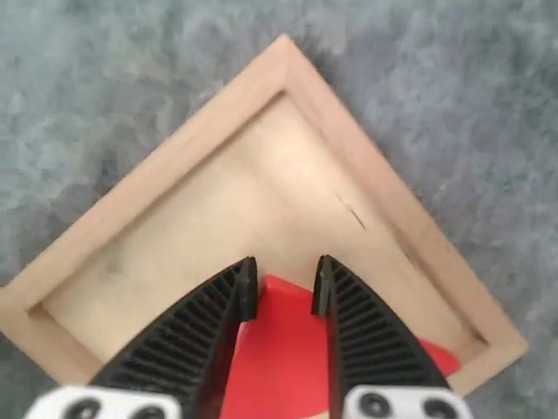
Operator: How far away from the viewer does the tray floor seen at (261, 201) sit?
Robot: 11.8 centimetres
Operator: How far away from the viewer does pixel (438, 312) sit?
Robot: 12.7 centimetres
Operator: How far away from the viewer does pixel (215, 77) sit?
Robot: 11.3 centimetres
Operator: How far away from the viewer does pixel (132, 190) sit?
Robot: 11.1 centimetres
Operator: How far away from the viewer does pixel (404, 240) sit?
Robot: 12.0 centimetres
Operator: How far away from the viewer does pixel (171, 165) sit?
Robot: 11.0 centimetres
